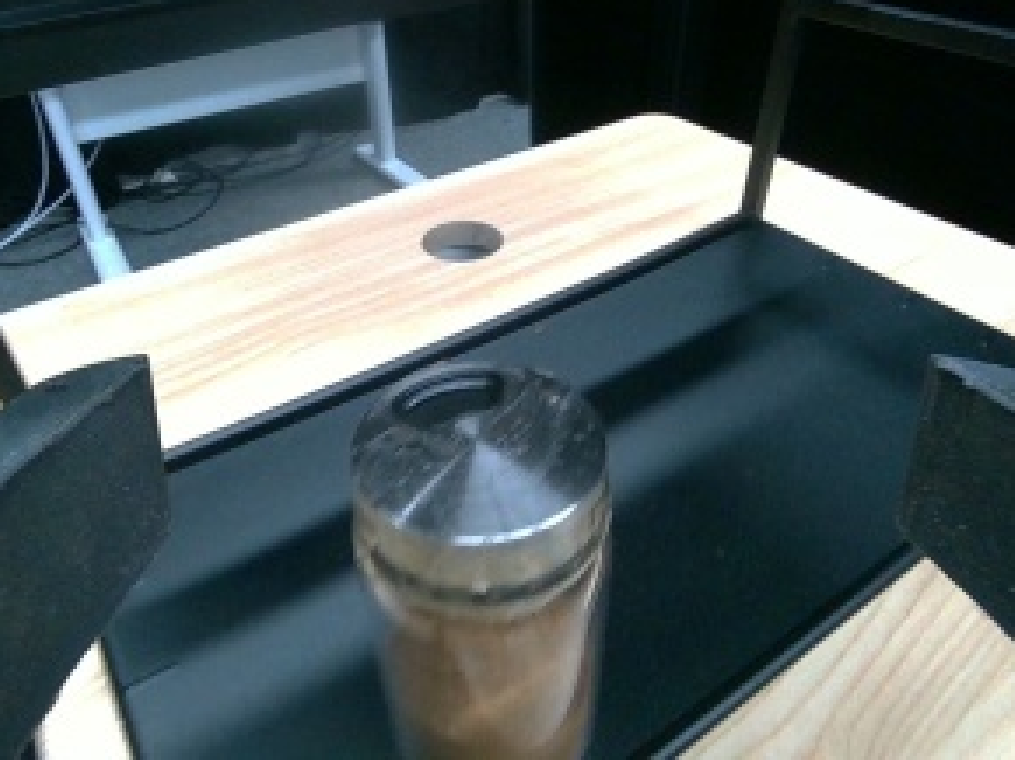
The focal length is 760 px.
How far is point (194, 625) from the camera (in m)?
0.230
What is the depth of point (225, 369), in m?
0.350
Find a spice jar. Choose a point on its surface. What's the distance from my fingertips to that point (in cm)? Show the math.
Where the fingertips would meet: pixel (518, 392), depth ≈ 11.4 cm
Spice jar: pixel (477, 446), depth ≈ 15.2 cm
Forward = object depth - fingertip depth = 15.2 - 11.4 = 3.8 cm
Right of the fingertips ≈ -0.5 cm
Down from the fingertips ≈ 1.3 cm
Total distance = √(forward² + right² + down²) = √(3.8² + (-0.5)² + 1.3²) = 4.0 cm
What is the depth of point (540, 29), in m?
1.512
